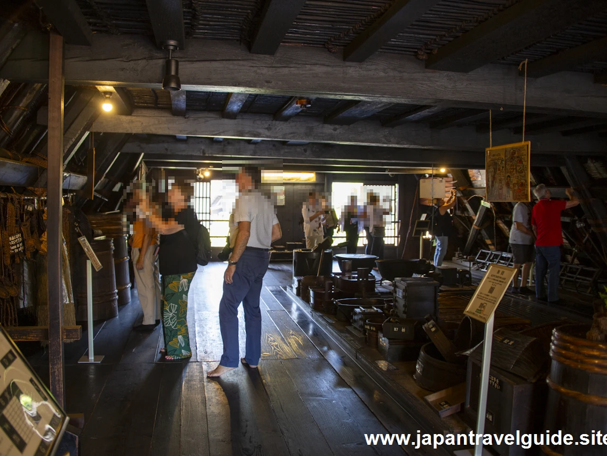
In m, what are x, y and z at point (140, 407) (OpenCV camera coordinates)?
(-1.11, 1.22, 3.30)

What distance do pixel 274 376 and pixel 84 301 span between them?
281 centimetres

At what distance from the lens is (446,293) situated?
738 cm

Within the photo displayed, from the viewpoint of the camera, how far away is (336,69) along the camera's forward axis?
346 centimetres

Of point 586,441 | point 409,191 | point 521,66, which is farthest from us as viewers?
point 409,191

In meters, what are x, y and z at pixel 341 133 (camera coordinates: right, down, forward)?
(0.47, -1.17, 6.06)

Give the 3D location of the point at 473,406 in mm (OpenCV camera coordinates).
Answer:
(1014, 1067, 2960)

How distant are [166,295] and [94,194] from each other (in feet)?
12.6

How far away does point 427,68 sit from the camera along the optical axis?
141 inches

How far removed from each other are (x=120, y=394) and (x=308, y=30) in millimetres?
2836

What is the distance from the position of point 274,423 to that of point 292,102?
311 centimetres

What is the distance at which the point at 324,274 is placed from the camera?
8.59 m

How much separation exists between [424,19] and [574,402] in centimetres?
220

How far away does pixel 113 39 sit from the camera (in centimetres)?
318

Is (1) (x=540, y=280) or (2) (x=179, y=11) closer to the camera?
(2) (x=179, y=11)

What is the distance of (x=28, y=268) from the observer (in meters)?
4.19

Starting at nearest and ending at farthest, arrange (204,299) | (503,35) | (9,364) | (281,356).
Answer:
(9,364)
(503,35)
(281,356)
(204,299)

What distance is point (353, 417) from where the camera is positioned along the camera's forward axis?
326 cm

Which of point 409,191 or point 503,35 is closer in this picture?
point 503,35

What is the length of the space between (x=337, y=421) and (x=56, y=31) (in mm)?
3024

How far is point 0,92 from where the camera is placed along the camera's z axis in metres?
3.31

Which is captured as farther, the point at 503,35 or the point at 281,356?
the point at 281,356

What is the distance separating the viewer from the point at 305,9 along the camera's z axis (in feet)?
9.17
